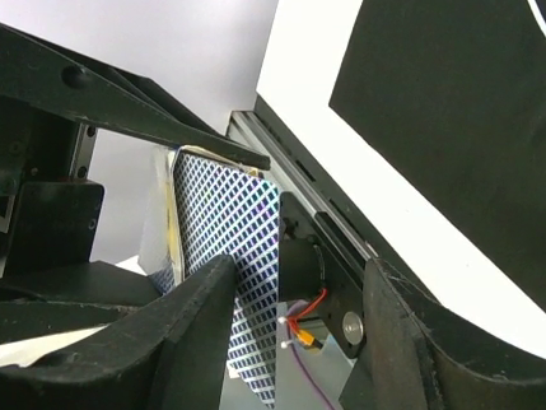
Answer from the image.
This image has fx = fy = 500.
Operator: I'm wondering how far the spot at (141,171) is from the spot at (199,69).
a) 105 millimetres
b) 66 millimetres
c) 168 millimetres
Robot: c) 168 millimetres
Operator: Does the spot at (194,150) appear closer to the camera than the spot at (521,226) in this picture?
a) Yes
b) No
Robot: a) Yes
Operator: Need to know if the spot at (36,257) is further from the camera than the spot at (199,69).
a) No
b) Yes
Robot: a) No
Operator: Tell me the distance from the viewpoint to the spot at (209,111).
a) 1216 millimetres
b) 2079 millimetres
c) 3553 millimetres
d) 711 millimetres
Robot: d) 711 millimetres
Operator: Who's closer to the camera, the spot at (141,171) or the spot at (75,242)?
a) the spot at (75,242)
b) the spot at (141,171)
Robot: a) the spot at (75,242)
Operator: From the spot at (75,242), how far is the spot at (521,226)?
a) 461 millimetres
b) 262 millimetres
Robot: b) 262 millimetres
